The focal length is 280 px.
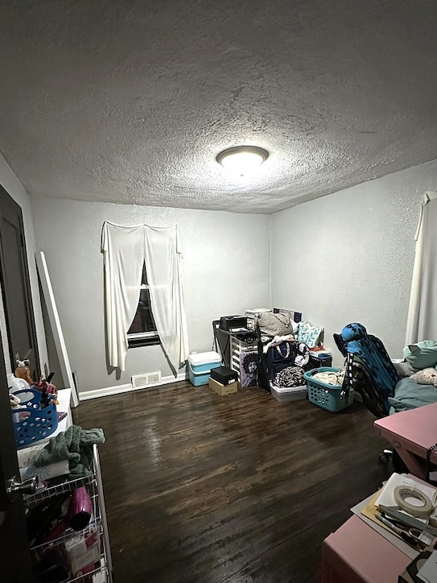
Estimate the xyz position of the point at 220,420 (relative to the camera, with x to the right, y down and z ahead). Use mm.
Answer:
(12, 1342, 2821)

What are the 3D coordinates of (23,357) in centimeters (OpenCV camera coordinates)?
(-143, 49, 198)

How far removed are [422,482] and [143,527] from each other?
5.01ft

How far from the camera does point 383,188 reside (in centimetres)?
297

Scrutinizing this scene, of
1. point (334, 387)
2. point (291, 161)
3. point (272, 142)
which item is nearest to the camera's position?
point (272, 142)

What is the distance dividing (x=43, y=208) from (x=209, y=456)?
3.06 meters

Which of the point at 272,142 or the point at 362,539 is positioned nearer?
the point at 362,539

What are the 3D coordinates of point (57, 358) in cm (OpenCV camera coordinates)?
(-187, 79, 315)

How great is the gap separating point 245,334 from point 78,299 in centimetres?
212

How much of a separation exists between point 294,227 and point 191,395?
269 centimetres

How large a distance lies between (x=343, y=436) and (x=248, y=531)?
1.33 metres

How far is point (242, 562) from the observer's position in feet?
4.58

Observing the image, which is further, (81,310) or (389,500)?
(81,310)

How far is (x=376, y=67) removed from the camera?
1350 millimetres

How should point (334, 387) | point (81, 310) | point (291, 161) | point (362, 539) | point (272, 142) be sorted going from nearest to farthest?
point (362, 539) < point (272, 142) < point (291, 161) < point (334, 387) < point (81, 310)

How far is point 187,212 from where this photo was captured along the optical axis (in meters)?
3.88

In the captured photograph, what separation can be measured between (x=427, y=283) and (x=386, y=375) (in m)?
0.93

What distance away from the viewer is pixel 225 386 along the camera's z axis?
3389mm

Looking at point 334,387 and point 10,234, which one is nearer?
point 10,234

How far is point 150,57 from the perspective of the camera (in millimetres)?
1208

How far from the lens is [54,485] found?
1055mm

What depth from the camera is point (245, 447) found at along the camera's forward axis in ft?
7.77

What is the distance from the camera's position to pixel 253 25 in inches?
43.0
